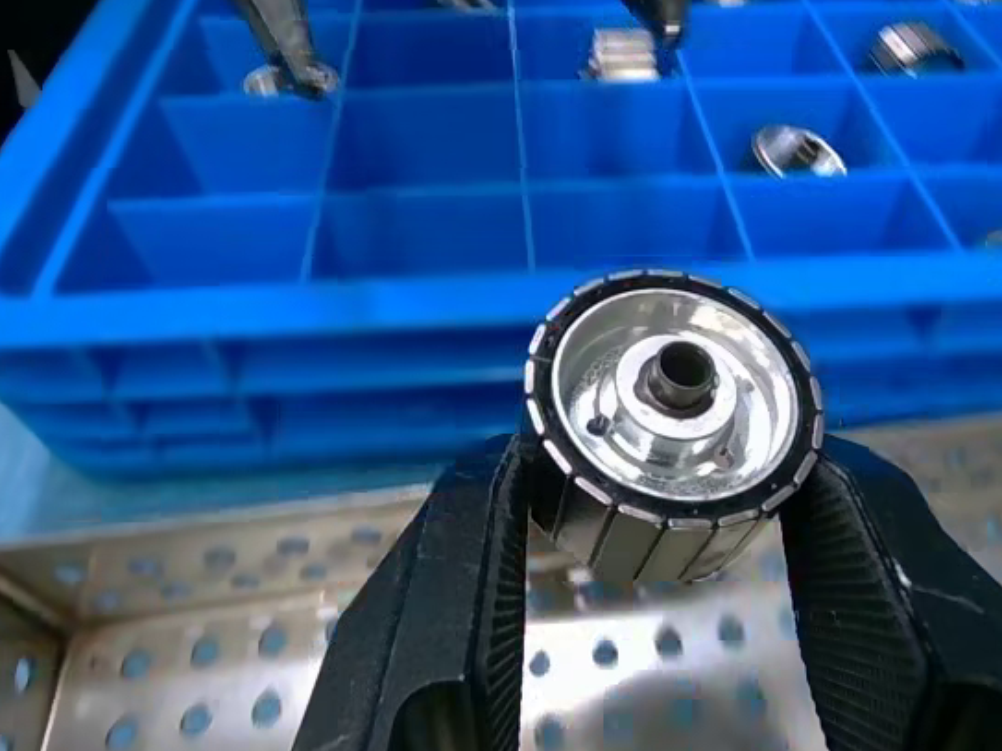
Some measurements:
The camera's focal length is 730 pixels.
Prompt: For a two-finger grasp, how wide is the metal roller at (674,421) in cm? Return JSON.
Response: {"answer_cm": 3.4}

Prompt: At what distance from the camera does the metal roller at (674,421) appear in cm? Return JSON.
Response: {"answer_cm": 7.9}

